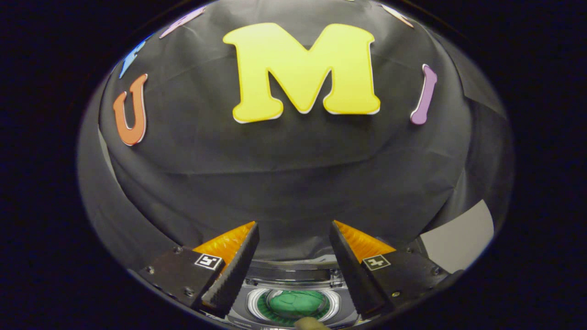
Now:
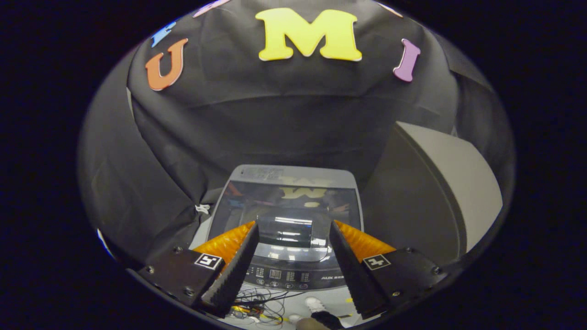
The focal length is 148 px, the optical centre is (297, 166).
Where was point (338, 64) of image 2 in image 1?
[347, 120]
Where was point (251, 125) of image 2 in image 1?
[239, 199]
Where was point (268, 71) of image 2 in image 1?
[251, 138]
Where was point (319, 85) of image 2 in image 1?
[321, 152]
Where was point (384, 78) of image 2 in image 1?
[400, 127]
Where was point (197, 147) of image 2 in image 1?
[184, 211]
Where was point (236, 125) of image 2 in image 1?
[222, 198]
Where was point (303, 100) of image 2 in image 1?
[300, 171]
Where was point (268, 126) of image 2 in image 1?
[260, 200]
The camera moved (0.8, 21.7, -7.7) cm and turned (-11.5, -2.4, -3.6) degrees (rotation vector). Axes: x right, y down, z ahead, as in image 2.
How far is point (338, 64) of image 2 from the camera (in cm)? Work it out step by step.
Same point in image 1: (347, 120)
Lens distortion: too large to triangulate
Depth ≈ 38.2 cm
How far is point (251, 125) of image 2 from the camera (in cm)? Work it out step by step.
Same point in image 1: (239, 199)
Lens distortion: too large to triangulate
Depth ≈ 57.6 cm
